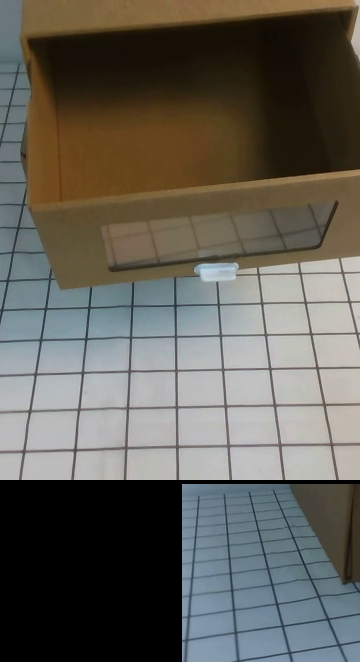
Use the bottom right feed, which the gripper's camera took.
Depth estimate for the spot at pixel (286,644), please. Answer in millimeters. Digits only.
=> 302
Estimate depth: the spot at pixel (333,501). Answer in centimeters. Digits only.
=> 36.8
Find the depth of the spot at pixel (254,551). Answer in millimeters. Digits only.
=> 439
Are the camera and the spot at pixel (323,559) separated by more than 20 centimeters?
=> yes
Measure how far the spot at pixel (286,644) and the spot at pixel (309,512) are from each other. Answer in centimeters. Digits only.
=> 23.1
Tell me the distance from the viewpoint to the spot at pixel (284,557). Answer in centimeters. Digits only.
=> 42.3
